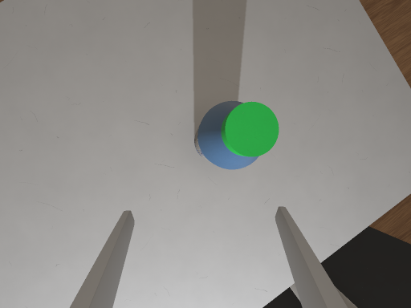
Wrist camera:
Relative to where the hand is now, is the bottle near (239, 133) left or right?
right
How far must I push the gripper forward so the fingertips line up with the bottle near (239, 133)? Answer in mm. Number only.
19
